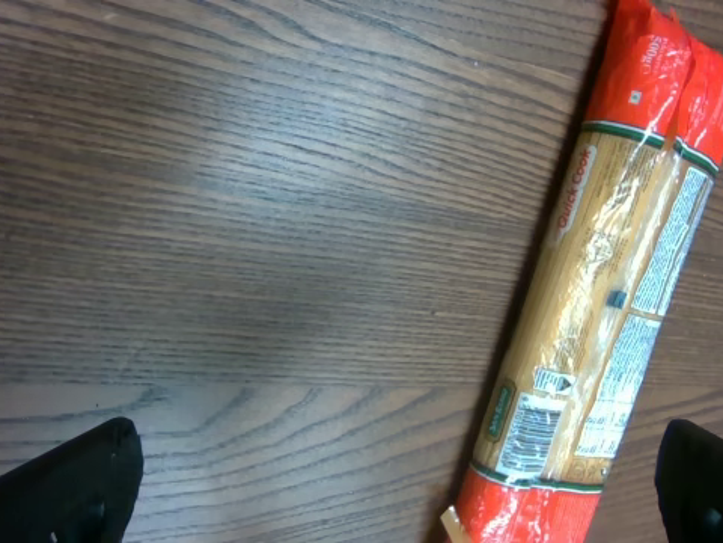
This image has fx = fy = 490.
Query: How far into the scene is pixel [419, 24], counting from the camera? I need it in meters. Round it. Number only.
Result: 0.21
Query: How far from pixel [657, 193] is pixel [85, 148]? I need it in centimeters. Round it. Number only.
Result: 24
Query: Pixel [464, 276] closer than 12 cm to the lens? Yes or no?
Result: No
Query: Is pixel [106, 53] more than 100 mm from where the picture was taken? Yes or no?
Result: Yes
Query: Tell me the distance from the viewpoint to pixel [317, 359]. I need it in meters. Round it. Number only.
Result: 0.23
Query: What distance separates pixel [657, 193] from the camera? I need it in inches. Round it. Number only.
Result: 9
